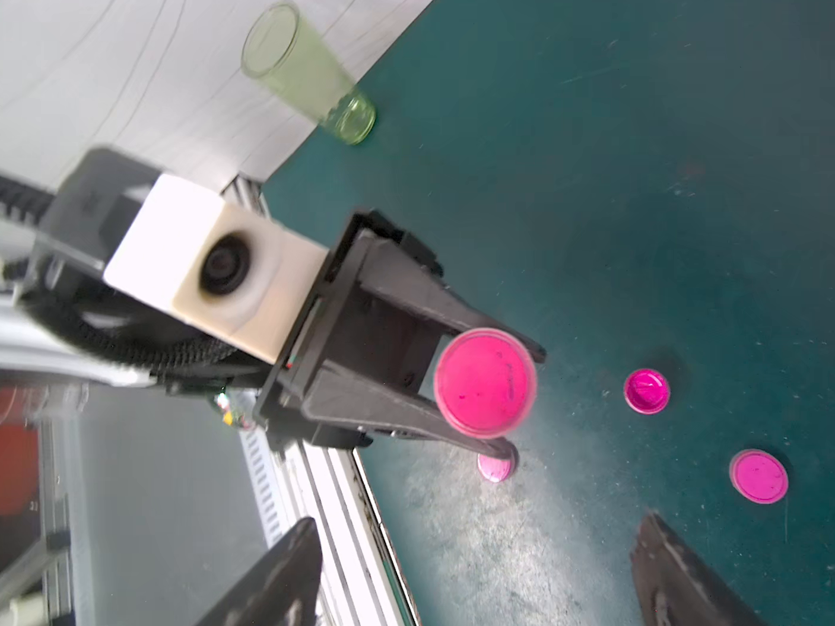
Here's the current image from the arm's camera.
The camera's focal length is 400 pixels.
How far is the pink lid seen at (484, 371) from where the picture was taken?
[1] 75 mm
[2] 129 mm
2
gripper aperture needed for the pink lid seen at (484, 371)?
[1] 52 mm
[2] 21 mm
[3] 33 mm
3
